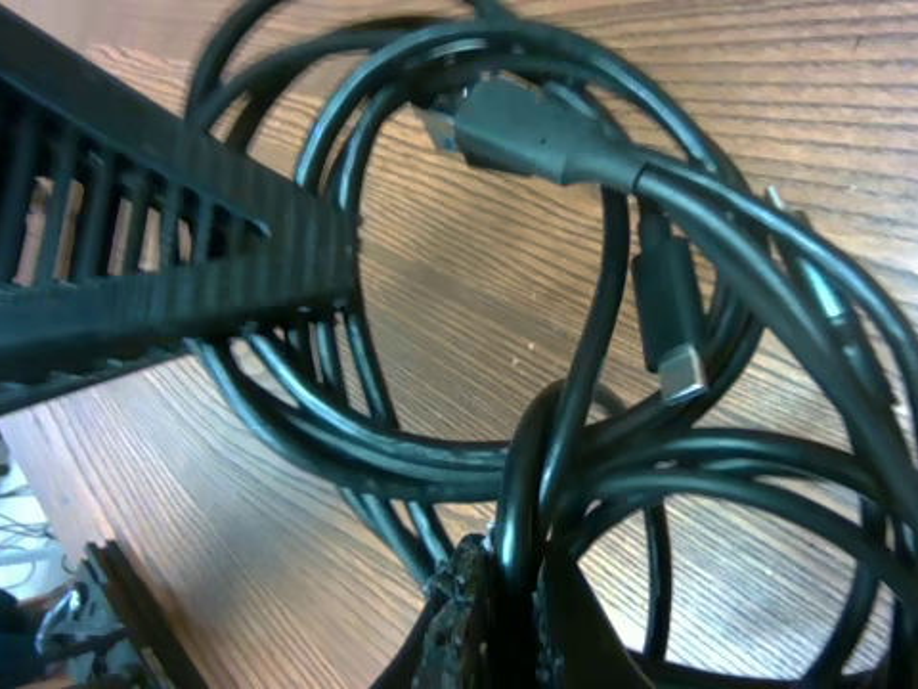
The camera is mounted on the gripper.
1. Estimate the plug at [664, 274]'s real width, not how big it looks in the image. (Unit: inches) Digits only.
0.4
